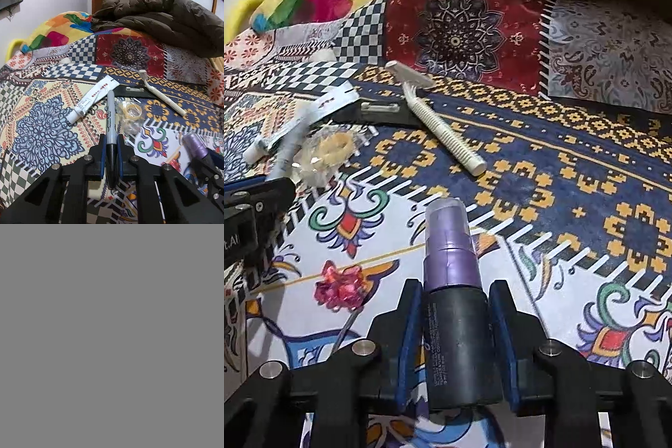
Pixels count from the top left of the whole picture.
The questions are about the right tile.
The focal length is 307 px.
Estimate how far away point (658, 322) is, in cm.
10.7
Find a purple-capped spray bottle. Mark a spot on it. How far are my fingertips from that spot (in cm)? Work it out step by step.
Where the fingertips would meet: pixel (453, 298), depth ≈ 12.9 cm
Purple-capped spray bottle: pixel (457, 312), depth ≈ 10.1 cm
Forward = object depth − fingertip depth = 10.1 − 12.9 = -2.8 cm
Right of the fingertips ≈ 0.1 cm
Down from the fingertips ≈ -0.3 cm
Total distance = √(forward² + right² + down²) = √((-2.8)² + 0.1² + (-0.3)²) = 2.8 cm
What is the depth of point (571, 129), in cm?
18.0
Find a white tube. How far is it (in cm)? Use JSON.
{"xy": [296, 130], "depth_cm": 20.2}
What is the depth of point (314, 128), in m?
0.211
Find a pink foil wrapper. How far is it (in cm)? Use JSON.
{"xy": [342, 285], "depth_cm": 13.6}
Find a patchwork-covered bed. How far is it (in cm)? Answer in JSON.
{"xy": [609, 183], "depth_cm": 15.3}
